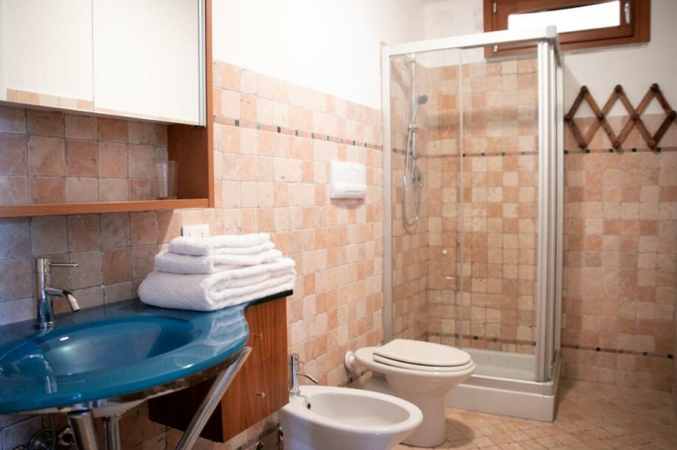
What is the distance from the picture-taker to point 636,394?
3220mm

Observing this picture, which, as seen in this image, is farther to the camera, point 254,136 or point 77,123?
point 254,136

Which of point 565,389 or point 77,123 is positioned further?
point 565,389

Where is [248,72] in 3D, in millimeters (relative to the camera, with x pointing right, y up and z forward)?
(-321, 544, 1941)

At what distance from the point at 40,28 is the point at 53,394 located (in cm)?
83

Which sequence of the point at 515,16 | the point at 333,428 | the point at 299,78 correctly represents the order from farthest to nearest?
the point at 515,16 → the point at 299,78 → the point at 333,428

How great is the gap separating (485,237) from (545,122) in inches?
26.6

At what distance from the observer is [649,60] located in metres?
3.21

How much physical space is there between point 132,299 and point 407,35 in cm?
251

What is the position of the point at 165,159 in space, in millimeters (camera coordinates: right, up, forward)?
(-518, 195, 1629)

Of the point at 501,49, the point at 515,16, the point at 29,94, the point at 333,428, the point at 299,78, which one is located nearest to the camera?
the point at 29,94

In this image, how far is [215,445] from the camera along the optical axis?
5.97 feet

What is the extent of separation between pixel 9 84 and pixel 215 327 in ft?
2.23

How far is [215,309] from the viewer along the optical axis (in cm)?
139

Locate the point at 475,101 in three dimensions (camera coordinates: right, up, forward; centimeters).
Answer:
(73, 66, 294)

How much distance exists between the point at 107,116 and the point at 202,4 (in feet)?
1.46

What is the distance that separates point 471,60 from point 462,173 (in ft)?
1.95

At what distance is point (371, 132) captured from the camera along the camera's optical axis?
2.91 m

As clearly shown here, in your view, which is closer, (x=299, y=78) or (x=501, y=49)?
(x=299, y=78)

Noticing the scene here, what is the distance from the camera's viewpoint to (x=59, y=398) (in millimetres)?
793

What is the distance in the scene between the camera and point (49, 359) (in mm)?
1087

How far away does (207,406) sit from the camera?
116 centimetres

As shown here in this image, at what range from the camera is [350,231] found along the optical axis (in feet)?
8.76
